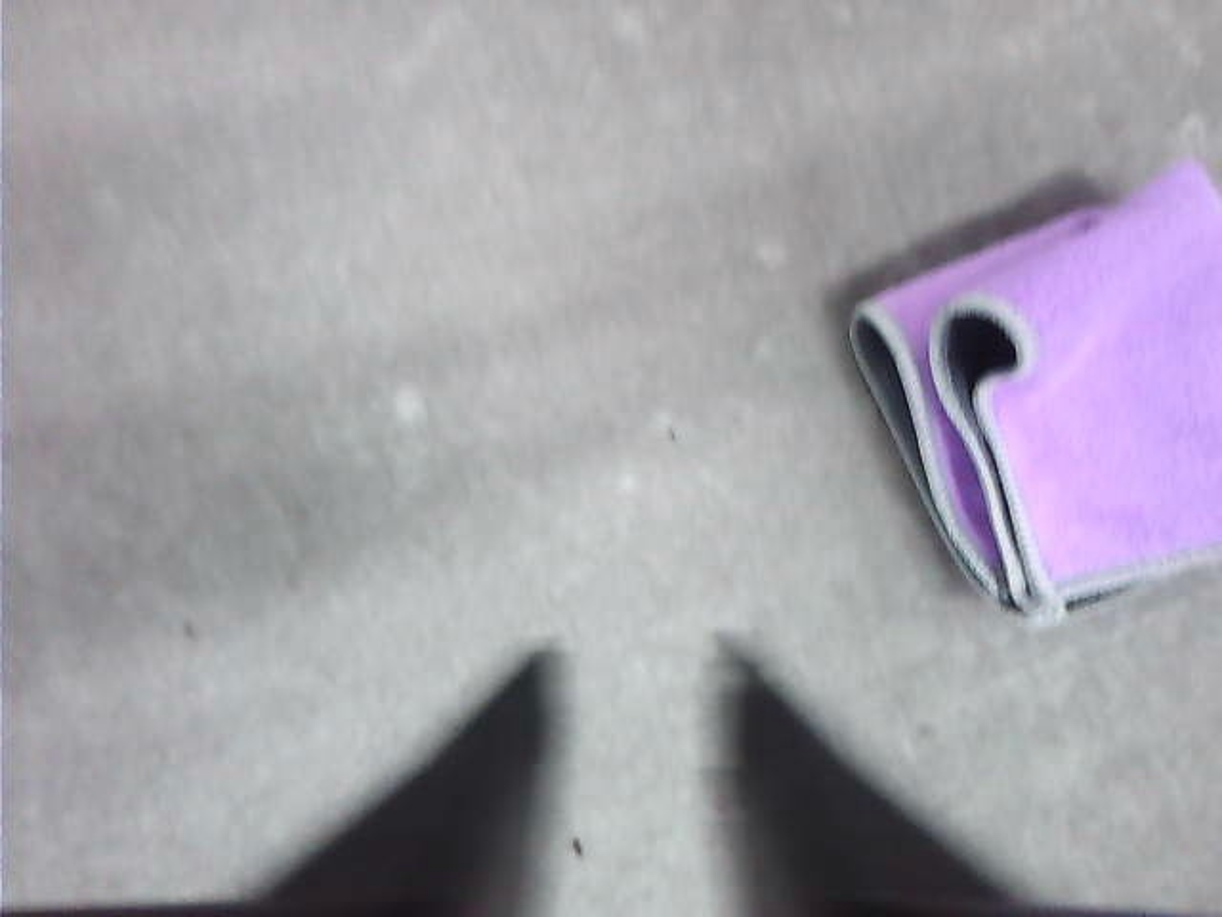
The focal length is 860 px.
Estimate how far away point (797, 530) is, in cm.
27.9
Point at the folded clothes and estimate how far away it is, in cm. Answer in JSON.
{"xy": [1070, 430], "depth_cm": 28.5}
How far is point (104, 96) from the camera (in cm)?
25.7
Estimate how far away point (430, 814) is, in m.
0.080
